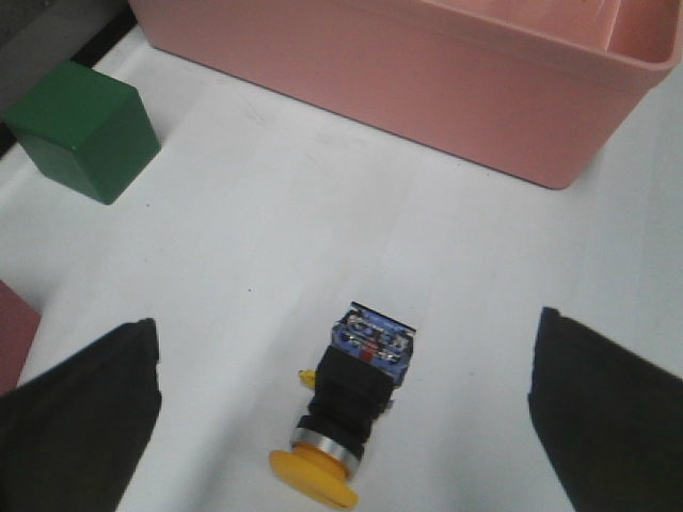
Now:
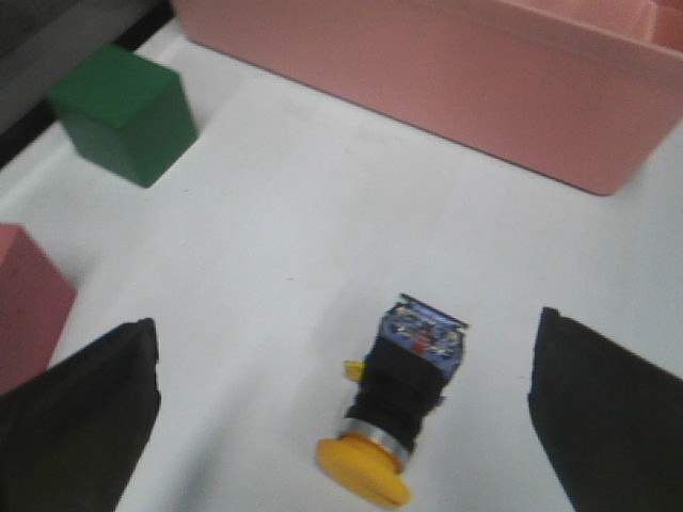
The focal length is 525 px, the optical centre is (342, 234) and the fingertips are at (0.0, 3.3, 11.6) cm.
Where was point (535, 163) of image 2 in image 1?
[492, 160]
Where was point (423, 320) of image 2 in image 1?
[372, 327]
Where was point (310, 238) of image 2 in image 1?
[269, 248]
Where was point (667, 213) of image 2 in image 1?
[620, 203]
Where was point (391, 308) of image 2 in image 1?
[342, 317]
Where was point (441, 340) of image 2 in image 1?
[389, 346]
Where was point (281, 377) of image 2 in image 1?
[240, 389]
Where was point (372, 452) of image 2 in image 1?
[321, 460]
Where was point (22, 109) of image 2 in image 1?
out of view
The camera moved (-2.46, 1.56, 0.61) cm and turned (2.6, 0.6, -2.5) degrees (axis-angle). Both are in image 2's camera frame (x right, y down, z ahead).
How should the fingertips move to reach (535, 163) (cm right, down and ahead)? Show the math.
Same point in image 1: (492, 160)
Lens distortion: small
With the camera's turn undone = (492, 160) rotated by (-2.6, -0.6, 2.5) degrees = (488, 191)
Parallax in x = 488 - 535 = -47 px
Pixels from centre = 488 - 342 = 146 px
Depth = (focal length × move right - pixels from centre × move ahead) / parallax = (525 × (-2.46) - 146 × 0.61) / (-47) = (-1291.5 - 89.06) / (-47) = -1380.56 / (-47) = 29.4 cm
Right of the camera = (x - centre x) × depth / focal length = (535 - 342) × 29.4 / 525 = 10.8 cm
Down from the camera = (y - centre y) × depth / focal length = (163 - 234) × 29.4 / 525 = -4.0 cm
From the fingertips = (right, down, depth) - fingertips = (10.8, -4.0, 29.4) - (0.0, 3.3, 11.6) = (10.8, -7.3, 17.8) cm
Between the fingers? no
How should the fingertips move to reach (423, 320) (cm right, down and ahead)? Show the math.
Same point in image 1: (372, 327)
Lens distortion: small
With the camera's turn undone = (372, 327) rotated by (-2.6, -0.6, 2.5) degrees = (362, 353)
Parallax in x = 362 - 423 = -61 px
Pixels from centre = 362 - 342 = 20 px
Depth = (focal length × move right - pixels from centre × move ahead) / parallax = (525 × (-2.46) - 20 × 0.61) / (-61) = (-1291.5 - 12.2) / (-61) = -1303.7 / (-61) = 21.4 cm
Right of the camera = (x - centre x) × depth / focal length = (423 - 342) × 21.4 / 525 = 3.3 cm
Down from the camera = (y - centre y) × depth / focal length = (320 - 234) × 21.4 / 525 = 3.5 cm
From the fingertips = (right, down, depth) - fingertips = (3.3, 3.5, 21.4) - (0.0, 3.3, 11.6) = (3.3, 0.2, 9.8) cm
Between the fingers? no
